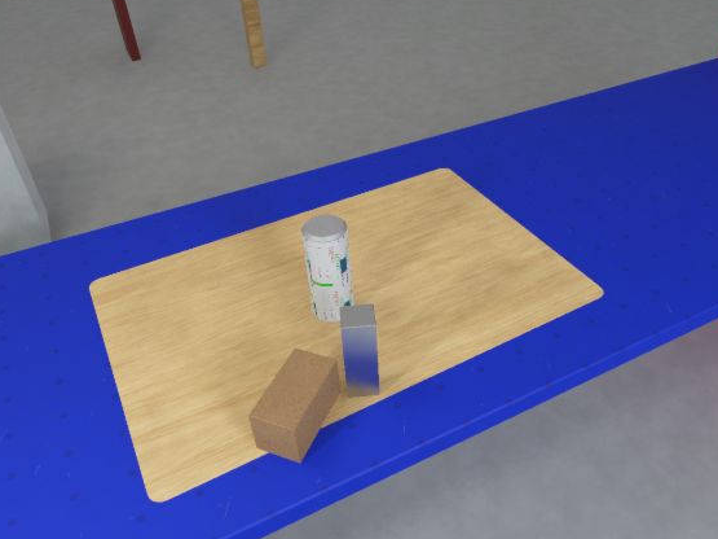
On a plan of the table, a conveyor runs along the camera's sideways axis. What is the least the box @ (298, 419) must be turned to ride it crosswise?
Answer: 26 degrees.
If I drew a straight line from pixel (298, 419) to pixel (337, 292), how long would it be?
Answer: 19 centimeters.
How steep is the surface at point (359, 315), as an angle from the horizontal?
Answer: 0 degrees.
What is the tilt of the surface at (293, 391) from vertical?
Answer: 90 degrees.
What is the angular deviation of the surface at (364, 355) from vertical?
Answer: 0 degrees.
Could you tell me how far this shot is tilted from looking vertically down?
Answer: 51 degrees.
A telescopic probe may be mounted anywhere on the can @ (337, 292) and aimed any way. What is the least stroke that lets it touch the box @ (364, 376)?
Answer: 9 centimeters.
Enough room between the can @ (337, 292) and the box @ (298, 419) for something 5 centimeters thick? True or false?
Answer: True.
